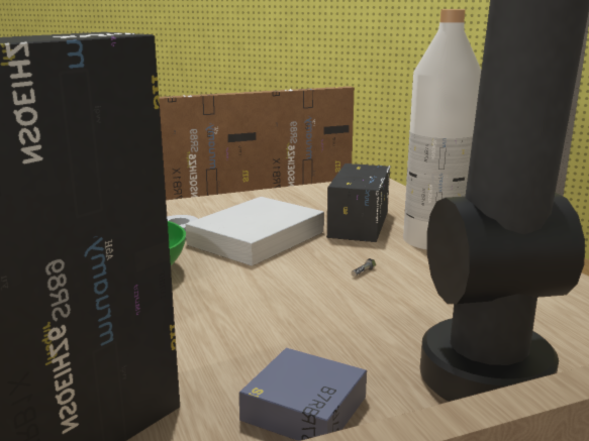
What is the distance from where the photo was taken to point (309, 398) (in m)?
0.508

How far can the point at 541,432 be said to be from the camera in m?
0.265

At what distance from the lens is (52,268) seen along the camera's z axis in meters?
0.416

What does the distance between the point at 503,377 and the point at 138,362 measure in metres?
0.292

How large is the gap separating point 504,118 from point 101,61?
0.936 ft

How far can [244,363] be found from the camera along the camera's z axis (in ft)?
1.992

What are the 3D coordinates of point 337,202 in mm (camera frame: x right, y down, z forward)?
(61, -25, 901)

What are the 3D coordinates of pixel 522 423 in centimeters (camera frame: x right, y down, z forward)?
(9.2, 8.2, 25.9)

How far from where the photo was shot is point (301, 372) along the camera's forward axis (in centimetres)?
54.2

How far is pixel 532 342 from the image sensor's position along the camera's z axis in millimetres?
577

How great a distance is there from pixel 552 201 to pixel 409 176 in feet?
1.241

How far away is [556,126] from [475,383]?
8.42 inches

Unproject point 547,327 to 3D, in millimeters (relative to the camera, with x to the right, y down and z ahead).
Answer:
(265, 112, 676)

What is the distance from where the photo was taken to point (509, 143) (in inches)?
18.79

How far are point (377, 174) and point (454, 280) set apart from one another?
0.454 meters

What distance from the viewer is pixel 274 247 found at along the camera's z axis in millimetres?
855

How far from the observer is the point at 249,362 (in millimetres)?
609
